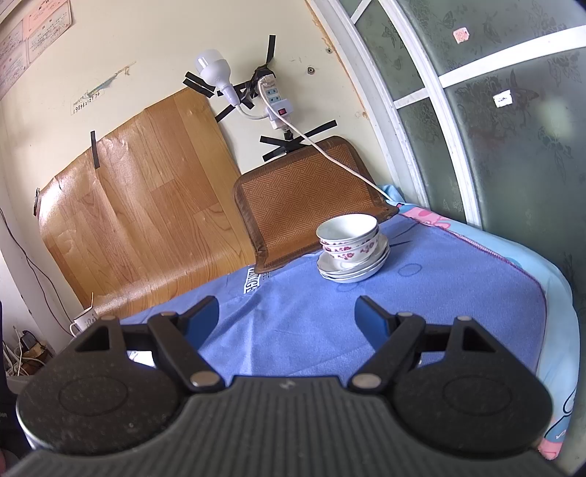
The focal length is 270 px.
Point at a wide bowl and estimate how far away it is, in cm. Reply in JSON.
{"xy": [351, 227], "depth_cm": 42.3}
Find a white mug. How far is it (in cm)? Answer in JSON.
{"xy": [88, 315], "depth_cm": 66.9}
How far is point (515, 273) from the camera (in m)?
0.24
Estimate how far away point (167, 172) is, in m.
0.72
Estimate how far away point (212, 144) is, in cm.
71.0
